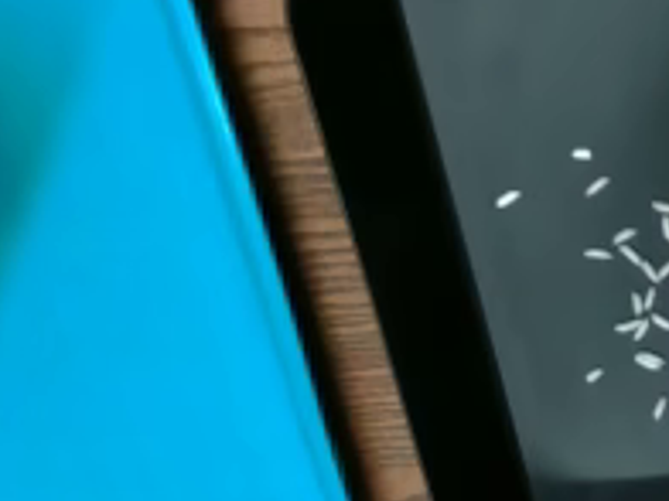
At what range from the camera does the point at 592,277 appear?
0.271 m

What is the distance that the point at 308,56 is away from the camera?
0.788 feet

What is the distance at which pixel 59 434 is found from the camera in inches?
13.90

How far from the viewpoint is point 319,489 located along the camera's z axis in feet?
1.062

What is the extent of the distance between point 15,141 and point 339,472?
0.411ft

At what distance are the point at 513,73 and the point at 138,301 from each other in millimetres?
128

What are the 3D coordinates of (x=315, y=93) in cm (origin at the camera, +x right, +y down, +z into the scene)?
(-0.3, -3.2, 24.2)

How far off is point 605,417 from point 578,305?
0.032m

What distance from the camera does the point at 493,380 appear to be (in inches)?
11.38

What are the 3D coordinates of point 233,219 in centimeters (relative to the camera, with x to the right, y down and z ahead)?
(-2.5, -0.7, 30.5)

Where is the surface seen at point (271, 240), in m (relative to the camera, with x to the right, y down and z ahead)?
(-0.014, -0.002, 0.288)

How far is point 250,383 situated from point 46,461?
0.081 m

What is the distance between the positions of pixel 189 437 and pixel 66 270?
59 mm

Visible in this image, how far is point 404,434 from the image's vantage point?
1.007ft

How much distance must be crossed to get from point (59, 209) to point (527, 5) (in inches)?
5.68

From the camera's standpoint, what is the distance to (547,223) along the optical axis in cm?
27.0

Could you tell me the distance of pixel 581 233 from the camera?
0.879 feet

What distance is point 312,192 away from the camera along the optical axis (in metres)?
0.294
